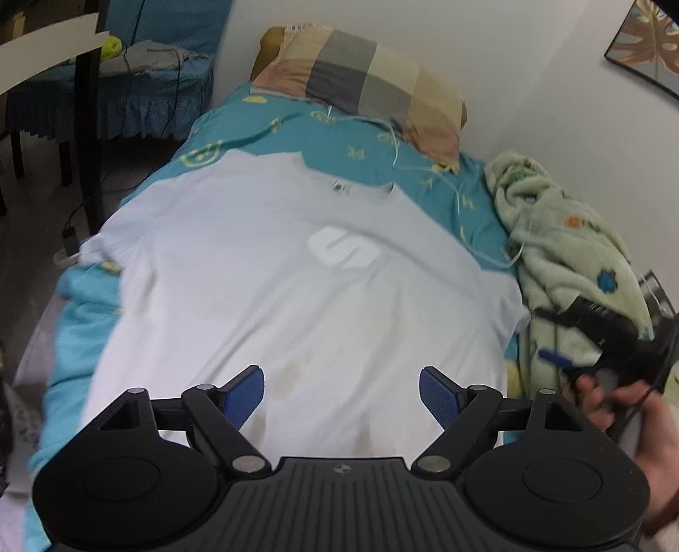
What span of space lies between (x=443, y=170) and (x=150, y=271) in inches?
33.11

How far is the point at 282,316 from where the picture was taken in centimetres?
31.7

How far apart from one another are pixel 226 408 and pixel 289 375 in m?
0.184

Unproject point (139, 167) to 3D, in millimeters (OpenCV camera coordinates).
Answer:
(-748, -479, 927)

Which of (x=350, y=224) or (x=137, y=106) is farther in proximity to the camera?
(x=137, y=106)

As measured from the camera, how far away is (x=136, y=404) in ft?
0.259

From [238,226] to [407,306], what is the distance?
23.1cm

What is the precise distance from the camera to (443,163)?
2.937 ft

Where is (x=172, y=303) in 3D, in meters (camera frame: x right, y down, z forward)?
(-0.165, 0.006, 0.278)

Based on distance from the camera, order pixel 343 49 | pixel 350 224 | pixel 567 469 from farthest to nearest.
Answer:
pixel 343 49 → pixel 350 224 → pixel 567 469

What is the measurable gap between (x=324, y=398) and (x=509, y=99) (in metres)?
1.432

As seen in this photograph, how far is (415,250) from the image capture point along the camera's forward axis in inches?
19.02

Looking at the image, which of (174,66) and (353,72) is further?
(353,72)

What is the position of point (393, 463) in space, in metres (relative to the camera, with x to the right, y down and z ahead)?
(0.011, 0.035, 0.061)

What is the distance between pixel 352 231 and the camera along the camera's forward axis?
446 mm

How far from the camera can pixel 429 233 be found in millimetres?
527

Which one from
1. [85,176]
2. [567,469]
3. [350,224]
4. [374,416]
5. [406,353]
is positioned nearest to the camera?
[567,469]

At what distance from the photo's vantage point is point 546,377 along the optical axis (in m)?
0.390

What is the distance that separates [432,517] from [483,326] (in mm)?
454

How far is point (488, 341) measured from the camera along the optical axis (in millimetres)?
440

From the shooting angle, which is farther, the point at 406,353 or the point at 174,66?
the point at 174,66

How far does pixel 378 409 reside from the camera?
0.956ft

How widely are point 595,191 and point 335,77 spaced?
91.4 centimetres
